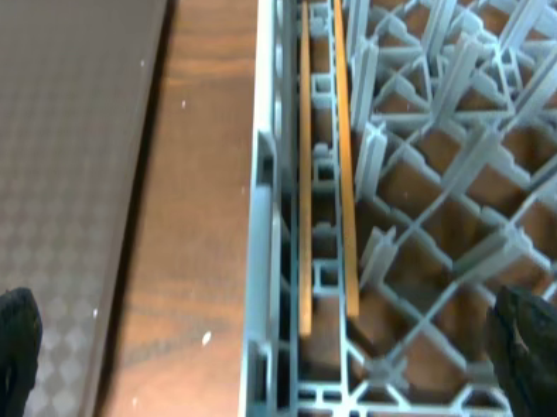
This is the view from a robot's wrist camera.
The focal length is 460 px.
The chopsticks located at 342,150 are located 21.2 cm from the end effector's fingertips.
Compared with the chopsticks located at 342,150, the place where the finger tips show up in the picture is lower.
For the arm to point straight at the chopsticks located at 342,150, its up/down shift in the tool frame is 4.6 cm down.
